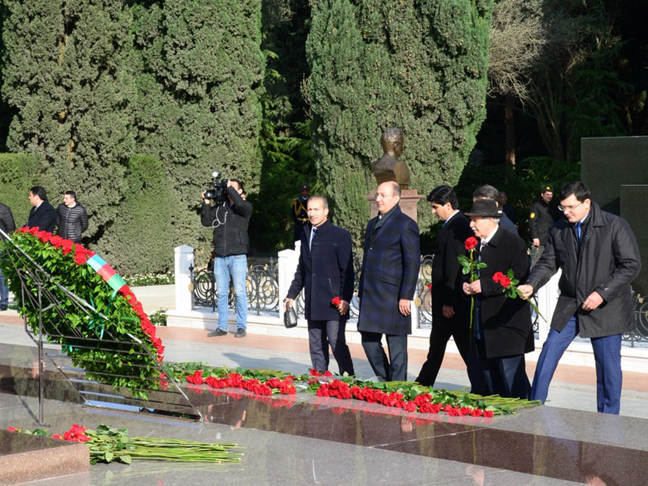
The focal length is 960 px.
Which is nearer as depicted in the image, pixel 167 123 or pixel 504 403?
pixel 504 403

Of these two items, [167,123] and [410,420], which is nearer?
[410,420]

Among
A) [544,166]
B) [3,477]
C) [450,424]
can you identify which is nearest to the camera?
[3,477]

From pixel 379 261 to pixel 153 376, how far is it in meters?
2.08

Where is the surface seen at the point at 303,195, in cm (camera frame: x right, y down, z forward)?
(-41, -94, 1903)

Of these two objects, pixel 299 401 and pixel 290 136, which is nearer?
pixel 299 401

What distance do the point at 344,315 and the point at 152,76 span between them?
1529 cm

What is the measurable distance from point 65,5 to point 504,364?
51.7 ft

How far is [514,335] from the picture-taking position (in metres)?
6.43

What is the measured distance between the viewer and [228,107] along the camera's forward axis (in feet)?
72.0

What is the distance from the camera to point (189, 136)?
21681 mm

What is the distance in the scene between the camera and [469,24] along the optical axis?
1896cm

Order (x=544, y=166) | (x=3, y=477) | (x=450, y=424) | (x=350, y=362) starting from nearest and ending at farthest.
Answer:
1. (x=3, y=477)
2. (x=450, y=424)
3. (x=350, y=362)
4. (x=544, y=166)

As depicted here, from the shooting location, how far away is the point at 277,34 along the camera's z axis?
31492 millimetres

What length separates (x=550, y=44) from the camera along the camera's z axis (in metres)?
28.2

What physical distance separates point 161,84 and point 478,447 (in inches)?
711

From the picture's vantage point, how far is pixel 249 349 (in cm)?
1113

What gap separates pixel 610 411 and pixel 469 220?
1737 millimetres

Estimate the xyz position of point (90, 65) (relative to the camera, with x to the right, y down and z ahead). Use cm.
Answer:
(-487, -369, 1989)

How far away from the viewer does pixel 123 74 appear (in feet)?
67.0

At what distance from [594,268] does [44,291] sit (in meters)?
3.60

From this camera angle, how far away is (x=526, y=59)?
90.2 feet

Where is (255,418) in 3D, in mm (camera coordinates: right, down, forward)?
(-425, 1084, 5922)
